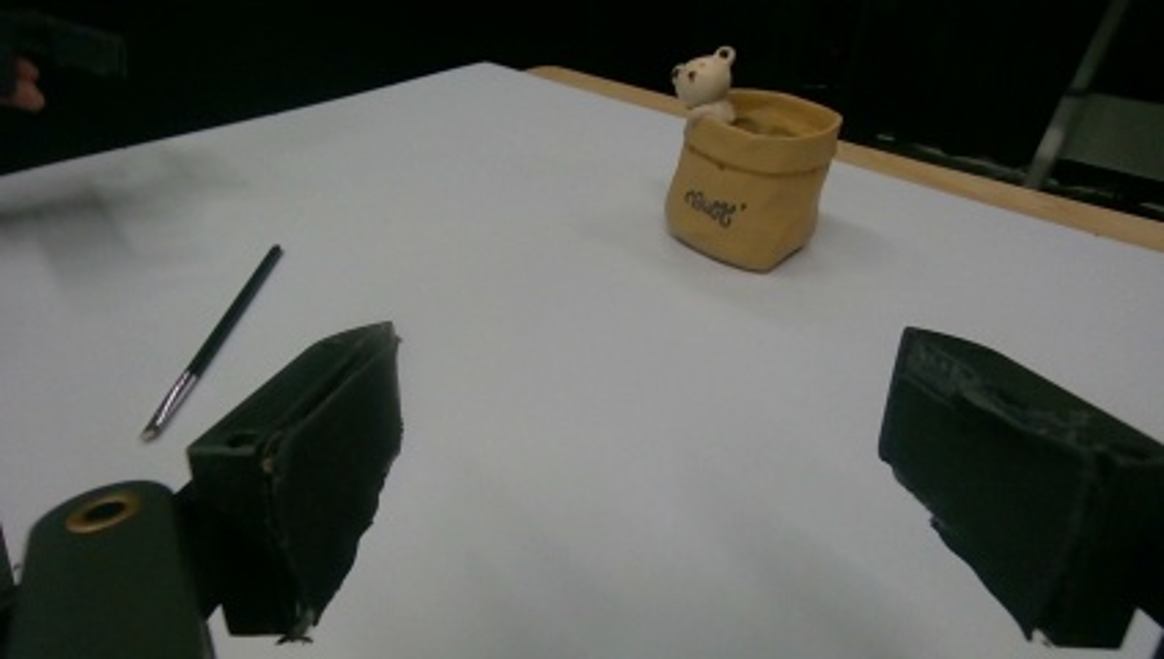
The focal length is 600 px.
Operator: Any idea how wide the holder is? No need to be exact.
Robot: roughly 76 millimeters
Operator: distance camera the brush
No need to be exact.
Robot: It's about 283 millimeters away.
